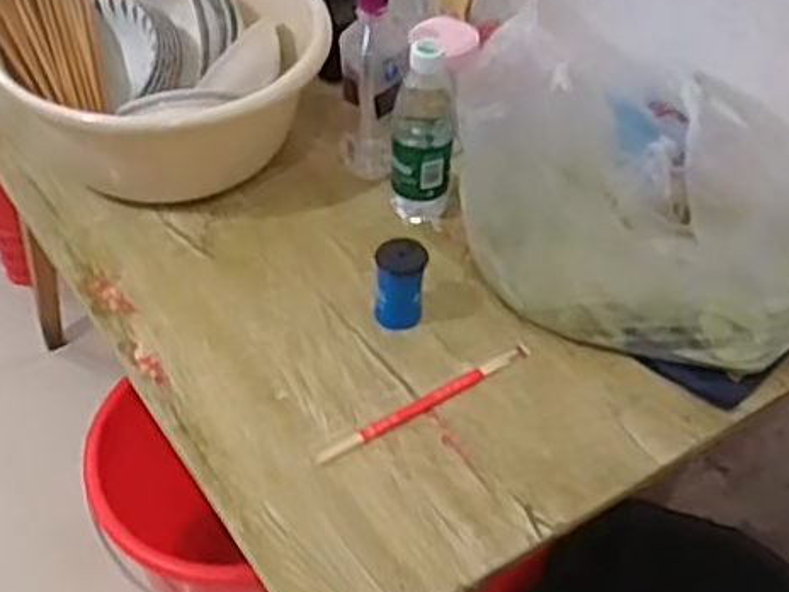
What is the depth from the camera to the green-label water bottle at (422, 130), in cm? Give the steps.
Edges: (422, 39), (422, 223)
True size parallel to the image plane ≈ 18.3 cm
Size in the image = 223 - 39 = 184 px
Focal length ≈ 960 px
Depth = focal length * true size / size in the image = 960 * 18.3 / 184 = 95.5 cm
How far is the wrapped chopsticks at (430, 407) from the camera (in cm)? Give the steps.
Edges: (317, 463), (527, 348)
True size parallel to the image plane ≈ 21.6 cm
Size in the image = sqrt((527 - 317)^2 + (463 - 348)^2) = 239 px
Depth = focal length * true size / size in the image = 960 * 21.6 / 239 = 86.8 cm
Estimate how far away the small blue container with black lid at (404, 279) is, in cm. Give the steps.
Edges: (401, 237), (400, 331)
True size parallel to the image plane ≈ 8.8 cm
Size in the image = sqrt((401 - 400)^2 + (331 - 237)^2) = 94 px
Depth = focal length * true size / size in the image = 960 * 8.8 / 94 = 89.9 cm
